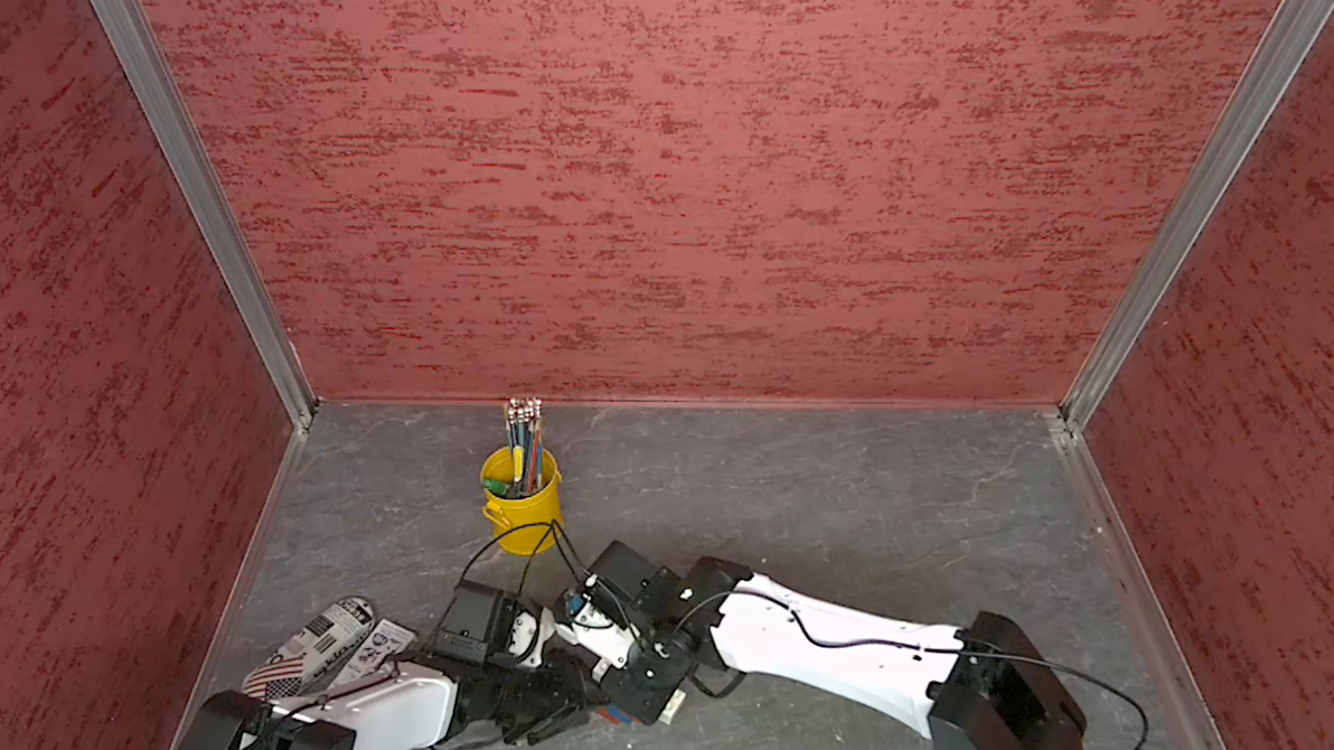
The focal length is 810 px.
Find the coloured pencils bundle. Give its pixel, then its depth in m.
(526, 432), 0.977 m
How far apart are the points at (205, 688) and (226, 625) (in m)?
0.088
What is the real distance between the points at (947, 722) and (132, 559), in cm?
81.8
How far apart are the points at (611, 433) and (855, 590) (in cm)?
41.8
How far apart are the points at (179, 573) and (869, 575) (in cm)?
85.9
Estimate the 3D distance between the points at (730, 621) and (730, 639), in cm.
1.4
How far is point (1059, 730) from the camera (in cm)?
53.0
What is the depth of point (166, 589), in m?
0.934
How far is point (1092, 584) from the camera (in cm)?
104.6
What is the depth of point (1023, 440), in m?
1.201
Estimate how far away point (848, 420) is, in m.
1.234
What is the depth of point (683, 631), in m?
0.634
